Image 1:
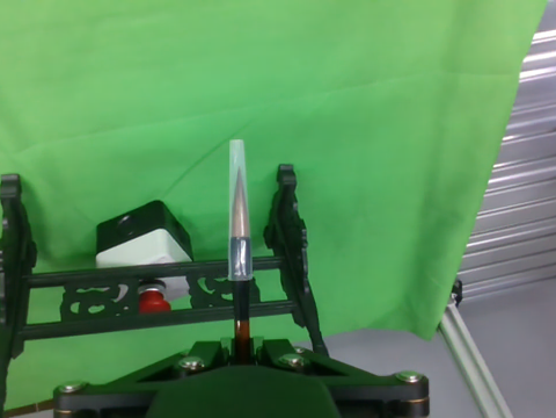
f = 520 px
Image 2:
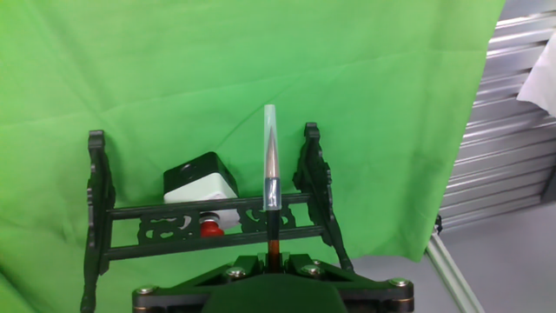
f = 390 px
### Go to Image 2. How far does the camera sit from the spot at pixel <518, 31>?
0.470 meters.

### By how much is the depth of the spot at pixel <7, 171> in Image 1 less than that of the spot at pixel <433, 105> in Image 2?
0.078 meters.

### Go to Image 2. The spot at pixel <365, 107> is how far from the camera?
0.492 meters.

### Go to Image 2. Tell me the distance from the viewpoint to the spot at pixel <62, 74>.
0.368 meters.

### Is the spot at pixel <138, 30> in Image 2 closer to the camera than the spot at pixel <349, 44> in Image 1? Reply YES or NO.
YES.

